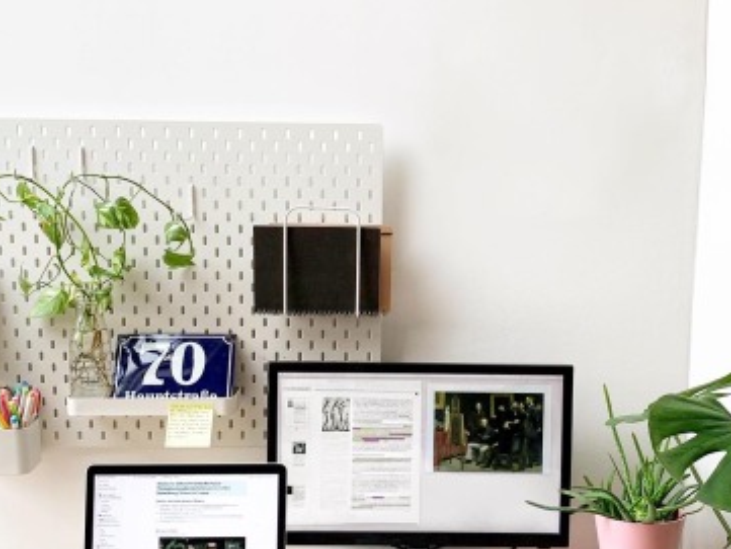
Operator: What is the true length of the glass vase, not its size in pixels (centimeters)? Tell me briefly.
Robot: The length of the glass vase is about 15 cm.
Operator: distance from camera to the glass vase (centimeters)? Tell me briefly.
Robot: Measured from the camera, the glass vase is 224 cm away.
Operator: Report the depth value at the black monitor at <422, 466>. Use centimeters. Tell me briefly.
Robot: The black monitor at <422, 466> has a depth from the camera of 223 cm.
